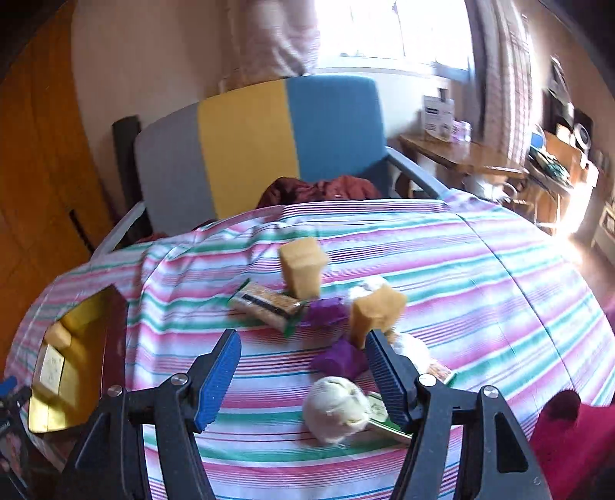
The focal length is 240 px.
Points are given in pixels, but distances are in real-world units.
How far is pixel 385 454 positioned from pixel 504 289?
31.9cm

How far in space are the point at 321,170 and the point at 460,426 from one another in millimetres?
919

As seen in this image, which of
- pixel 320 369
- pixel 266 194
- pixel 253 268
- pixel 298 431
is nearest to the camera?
pixel 298 431

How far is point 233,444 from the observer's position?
19.3cm

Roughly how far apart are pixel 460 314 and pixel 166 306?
0.47m

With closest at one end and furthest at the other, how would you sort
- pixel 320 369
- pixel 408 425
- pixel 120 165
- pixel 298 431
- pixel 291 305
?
pixel 408 425 < pixel 298 431 < pixel 320 369 < pixel 291 305 < pixel 120 165

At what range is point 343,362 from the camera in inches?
9.01

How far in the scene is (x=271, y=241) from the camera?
0.44m

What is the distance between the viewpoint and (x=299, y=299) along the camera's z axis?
33.0cm

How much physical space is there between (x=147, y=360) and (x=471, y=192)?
46.67 inches

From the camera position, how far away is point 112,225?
1.16 m

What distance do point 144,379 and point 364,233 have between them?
0.45 metres

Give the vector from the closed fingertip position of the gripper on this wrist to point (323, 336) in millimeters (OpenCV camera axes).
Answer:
(25, 50, 162)

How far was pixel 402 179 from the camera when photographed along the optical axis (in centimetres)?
119.0

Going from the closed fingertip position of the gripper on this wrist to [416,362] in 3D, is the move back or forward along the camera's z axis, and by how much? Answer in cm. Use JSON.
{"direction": "forward", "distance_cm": 6.6}

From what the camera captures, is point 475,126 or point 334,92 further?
point 475,126

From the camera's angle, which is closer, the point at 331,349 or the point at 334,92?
the point at 331,349

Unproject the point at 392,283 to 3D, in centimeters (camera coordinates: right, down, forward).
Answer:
(13.7, 2.3, 34.3)

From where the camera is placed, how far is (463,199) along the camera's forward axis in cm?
51.4

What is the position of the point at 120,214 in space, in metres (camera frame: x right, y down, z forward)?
(-1.235, -0.365, 1.219)

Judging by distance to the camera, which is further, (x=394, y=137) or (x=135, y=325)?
(x=394, y=137)

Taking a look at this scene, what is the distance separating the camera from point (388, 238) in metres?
0.42

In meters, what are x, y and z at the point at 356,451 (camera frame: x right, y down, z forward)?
(0.054, 0.180, 0.176)

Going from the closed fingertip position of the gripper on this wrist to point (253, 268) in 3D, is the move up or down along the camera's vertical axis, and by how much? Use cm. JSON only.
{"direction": "up", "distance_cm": 3.7}

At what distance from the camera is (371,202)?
49.7 centimetres

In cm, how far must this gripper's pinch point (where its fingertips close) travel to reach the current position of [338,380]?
8.3

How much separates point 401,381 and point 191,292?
0.38 meters
